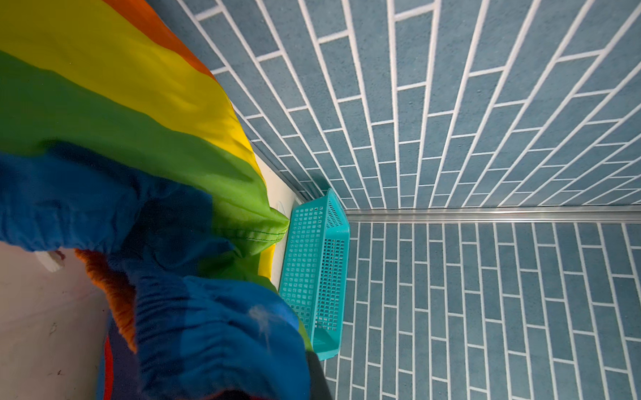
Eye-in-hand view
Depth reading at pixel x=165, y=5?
26.7 centimetres
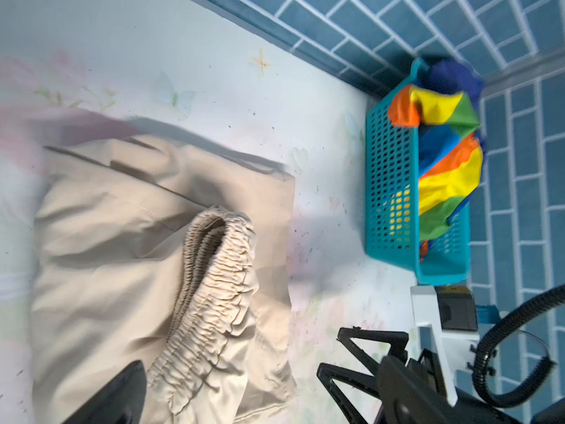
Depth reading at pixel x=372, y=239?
46.8 centimetres
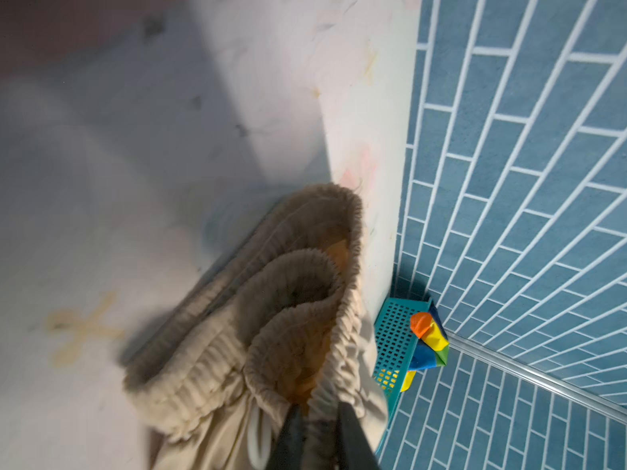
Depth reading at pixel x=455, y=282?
62.3 centimetres
